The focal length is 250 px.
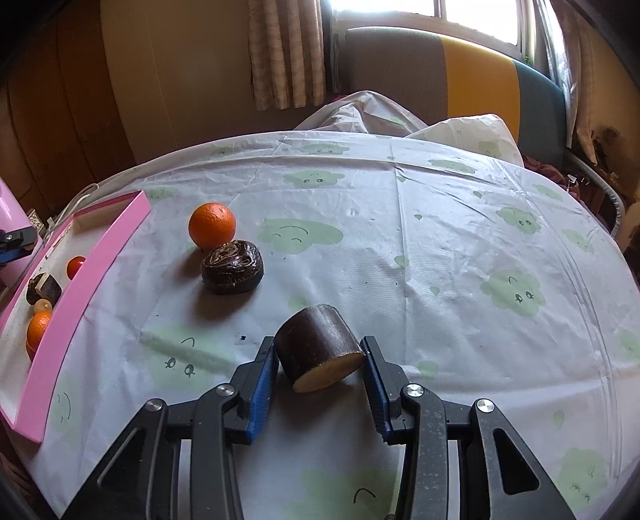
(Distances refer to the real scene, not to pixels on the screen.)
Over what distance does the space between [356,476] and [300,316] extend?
0.08 meters

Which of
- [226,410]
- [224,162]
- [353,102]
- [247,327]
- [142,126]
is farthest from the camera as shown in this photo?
[142,126]

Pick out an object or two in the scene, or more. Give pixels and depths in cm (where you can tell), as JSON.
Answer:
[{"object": "dark round fruit", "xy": [232, 267], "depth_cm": 14.1}, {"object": "tray", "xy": [96, 272]}, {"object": "padded bench", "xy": [440, 80]}]

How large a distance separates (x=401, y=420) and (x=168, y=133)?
1.68 m

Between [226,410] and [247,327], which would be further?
[247,327]

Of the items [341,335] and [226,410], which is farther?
[341,335]

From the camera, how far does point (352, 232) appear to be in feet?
0.61

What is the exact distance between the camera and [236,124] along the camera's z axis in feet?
3.43

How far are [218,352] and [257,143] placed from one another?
1.100ft

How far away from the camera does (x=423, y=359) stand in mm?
115

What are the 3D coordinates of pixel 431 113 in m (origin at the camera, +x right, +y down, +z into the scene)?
(0.435, -0.642, 0.719)

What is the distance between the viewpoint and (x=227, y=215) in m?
0.17

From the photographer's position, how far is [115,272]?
0.584ft

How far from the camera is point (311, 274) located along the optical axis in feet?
0.53

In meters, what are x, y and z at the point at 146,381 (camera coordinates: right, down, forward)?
(-0.102, 0.060, 0.110)

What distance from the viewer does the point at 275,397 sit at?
0.11 metres

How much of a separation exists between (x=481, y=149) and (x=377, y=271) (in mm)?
480

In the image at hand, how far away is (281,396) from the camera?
0.11 metres
